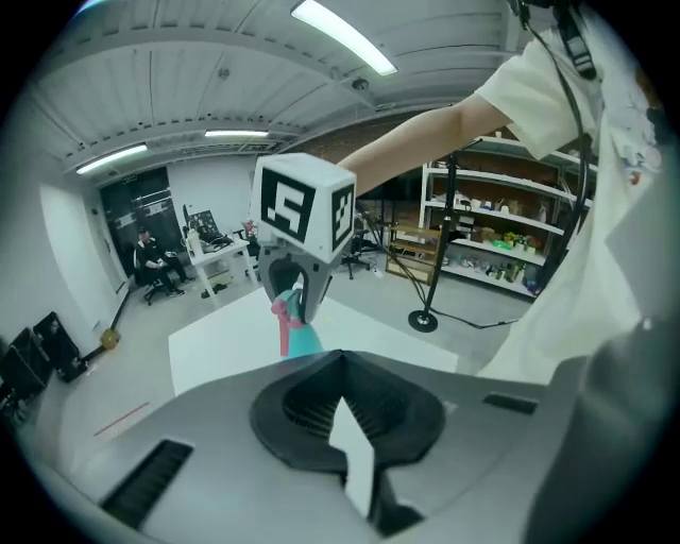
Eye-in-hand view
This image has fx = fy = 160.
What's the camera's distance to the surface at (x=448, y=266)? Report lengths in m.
2.26 metres

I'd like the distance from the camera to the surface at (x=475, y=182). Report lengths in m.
1.79 metres

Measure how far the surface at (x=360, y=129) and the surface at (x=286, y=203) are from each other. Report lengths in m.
3.85 metres

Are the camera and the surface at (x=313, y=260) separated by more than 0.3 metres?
no

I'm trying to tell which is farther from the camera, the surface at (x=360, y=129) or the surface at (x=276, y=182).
the surface at (x=360, y=129)

